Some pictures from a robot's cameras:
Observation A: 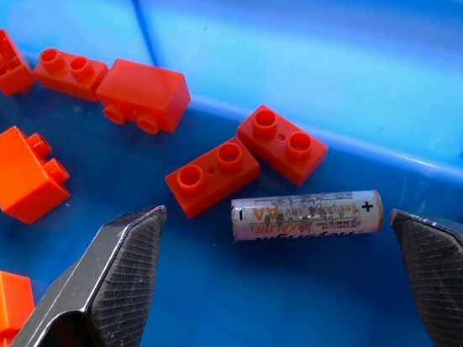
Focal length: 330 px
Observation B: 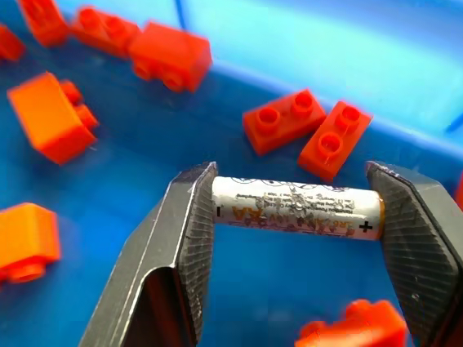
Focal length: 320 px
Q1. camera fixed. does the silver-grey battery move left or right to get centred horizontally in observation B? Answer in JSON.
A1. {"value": "left"}

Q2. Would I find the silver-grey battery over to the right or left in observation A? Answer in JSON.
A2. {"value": "right"}

